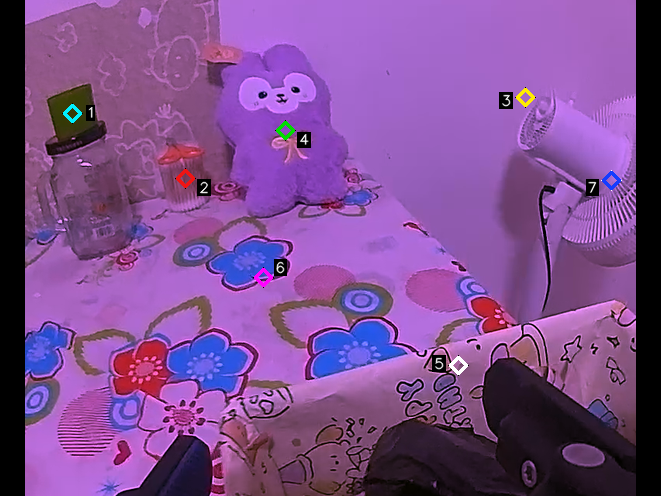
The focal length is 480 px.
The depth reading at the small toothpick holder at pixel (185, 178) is 56 cm.
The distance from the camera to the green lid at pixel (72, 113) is 44 cm.
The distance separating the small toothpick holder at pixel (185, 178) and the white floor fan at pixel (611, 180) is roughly 59 cm.
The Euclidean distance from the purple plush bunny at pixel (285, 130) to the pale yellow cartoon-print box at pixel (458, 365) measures 40 cm.
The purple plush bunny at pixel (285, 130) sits 53 cm from the camera.
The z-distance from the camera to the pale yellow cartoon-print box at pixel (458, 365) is 19 cm.
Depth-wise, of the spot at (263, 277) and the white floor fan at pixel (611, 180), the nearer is the spot at (263, 277).
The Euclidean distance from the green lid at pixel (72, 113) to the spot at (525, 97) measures 67 cm.
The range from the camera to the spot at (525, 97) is 74 cm.
